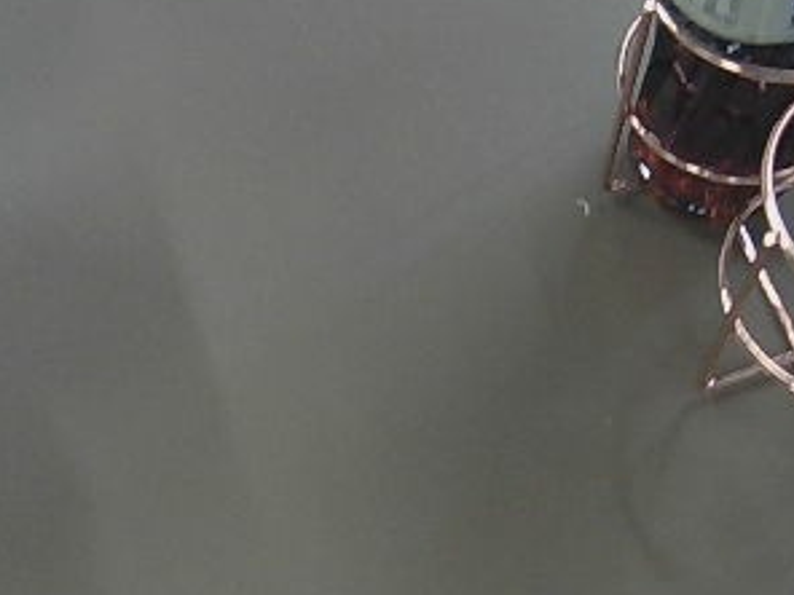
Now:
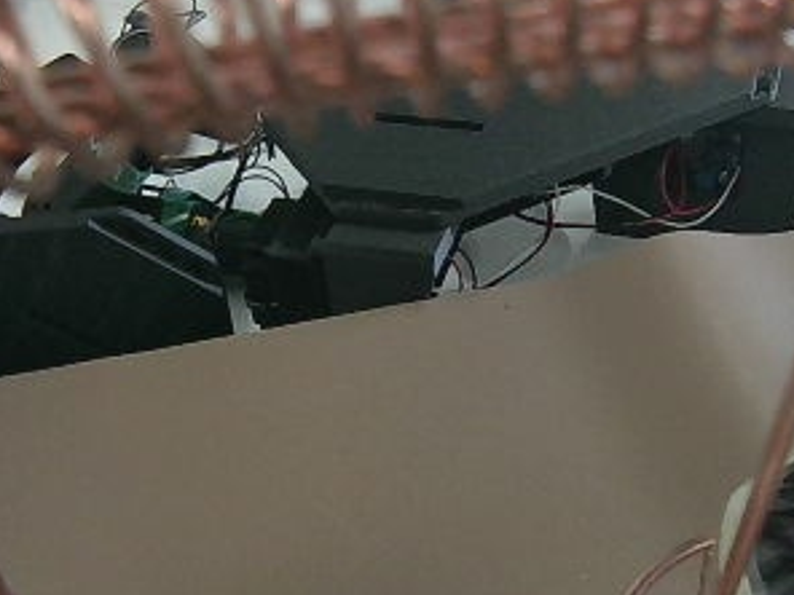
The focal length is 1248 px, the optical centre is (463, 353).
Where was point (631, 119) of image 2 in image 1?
out of view
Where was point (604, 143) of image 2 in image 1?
out of view
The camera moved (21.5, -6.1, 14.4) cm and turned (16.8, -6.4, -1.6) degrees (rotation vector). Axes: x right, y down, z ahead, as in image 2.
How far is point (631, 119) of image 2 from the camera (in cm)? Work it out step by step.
Same point in image 1: out of view, so can't triangulate
Estimated depth: about 56.2 cm
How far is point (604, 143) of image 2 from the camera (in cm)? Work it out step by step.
Same point in image 1: out of view, so can't triangulate
Estimated depth: about 54.7 cm
